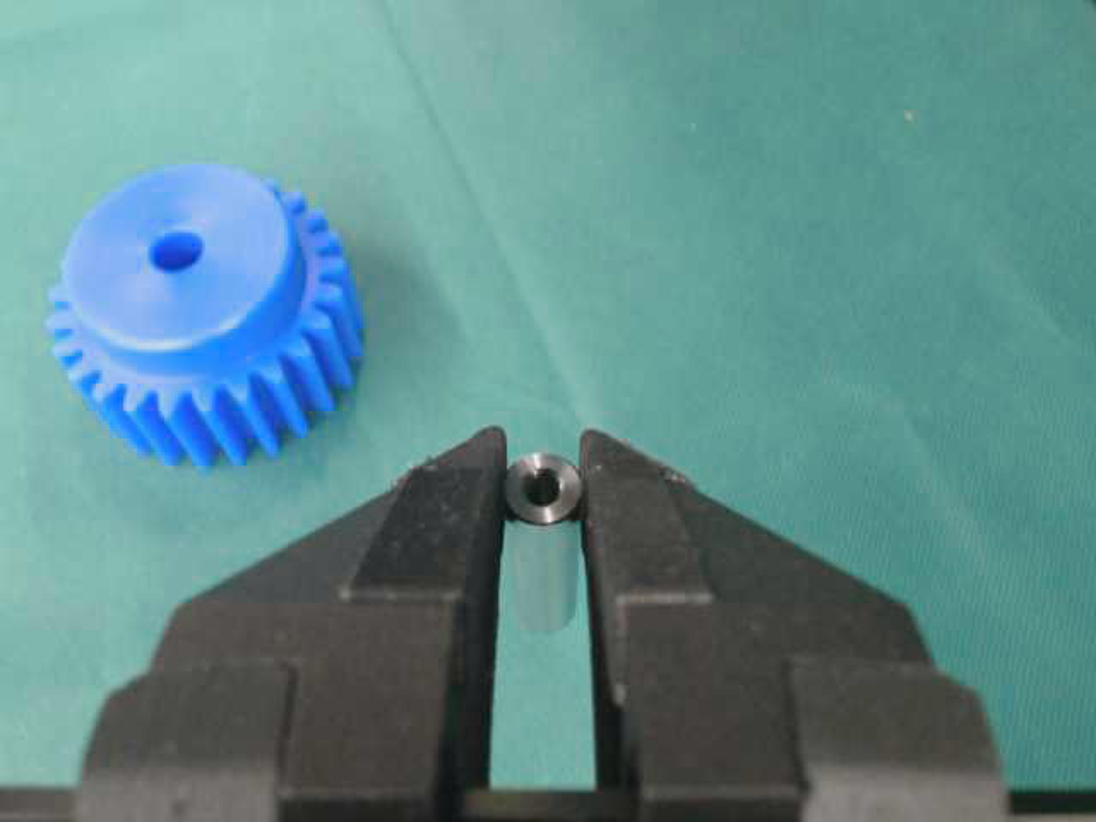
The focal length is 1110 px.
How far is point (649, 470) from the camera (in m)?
0.133
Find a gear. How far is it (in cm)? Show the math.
Pixel: (208, 324)
Endpoints: (108, 196), (309, 427)
Span in the image = √((309 - 108)² + (427 - 196)²) = 306 px
Real span ≈ 8.1 cm
Distance from the camera = focal length · real span / span in the image = 1110 · 8.1 / 306 = 29.4 cm
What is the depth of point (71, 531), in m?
0.294
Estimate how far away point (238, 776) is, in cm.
7.8
